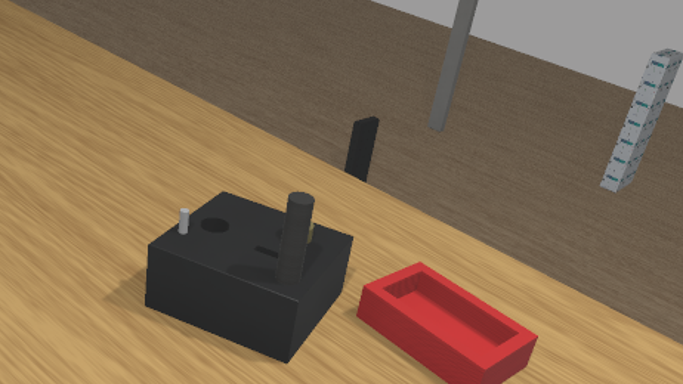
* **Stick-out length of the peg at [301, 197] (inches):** 2 inches
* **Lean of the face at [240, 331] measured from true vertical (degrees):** 0°
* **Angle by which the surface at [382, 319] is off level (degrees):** 90°
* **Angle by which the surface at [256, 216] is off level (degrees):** 0°
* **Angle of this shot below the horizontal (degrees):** 26°
